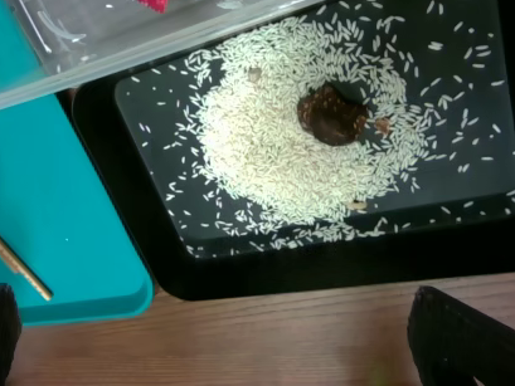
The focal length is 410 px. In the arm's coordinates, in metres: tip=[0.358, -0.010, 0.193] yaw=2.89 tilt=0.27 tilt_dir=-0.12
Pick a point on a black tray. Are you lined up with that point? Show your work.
Black tray: pixel (513, 243)
Spot straight below the gripper: (293, 81)
Gap right in the image: about 0.147 m
Gap up in the image: about -0.087 m
Image right, in the arm's axes = (cos(yaw), sin(yaw)) = (cos(2.89), sin(2.89)) = (-0.969, 0.249)
Image up, in the arm's axes = (-sin(yaw), cos(yaw)) = (-0.249, -0.969)
Move = gap right * image right + gap up * image up = 0.147 * (-0.969, 0.249) + (-0.087) * (-0.249, -0.969) = (-0.121, 0.121) m
New position = tip + move = (0.358, -0.010) + (-0.121, 0.121) = (0.237, 0.111) m
Length of the move = sqrt((-0.121)^2 + 0.121^2) = 0.171 m
Lined up (within 0.02 m)? 0.171 >= 0.02, so no
